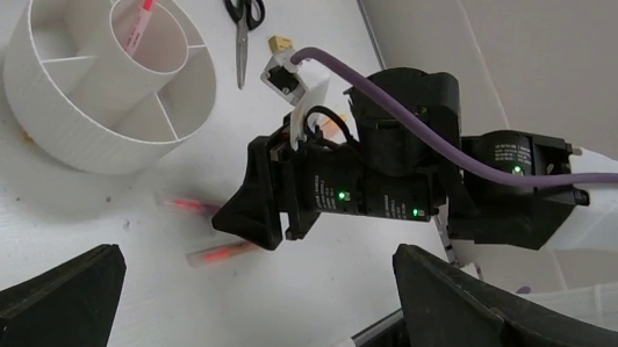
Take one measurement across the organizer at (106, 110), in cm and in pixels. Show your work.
Real size ≈ 16.0 cm
Edges: (34, 140), (173, 1)
Size in pixels = sqrt((173 - 34)^2 + (140 - 1)^2) = 197 px
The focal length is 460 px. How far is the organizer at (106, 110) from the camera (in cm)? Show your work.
Distance from the camera = focal length * real size / size in pixels = 460 * 16.0 / 197 = 37.4 cm
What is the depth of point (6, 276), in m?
0.317
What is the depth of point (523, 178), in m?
0.290
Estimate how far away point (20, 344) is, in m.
0.090
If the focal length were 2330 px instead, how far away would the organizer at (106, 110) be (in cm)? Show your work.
Distance from the camera = focal length * real size / size in pixels = 2330 * 16.0 / 197 = 189.2 cm
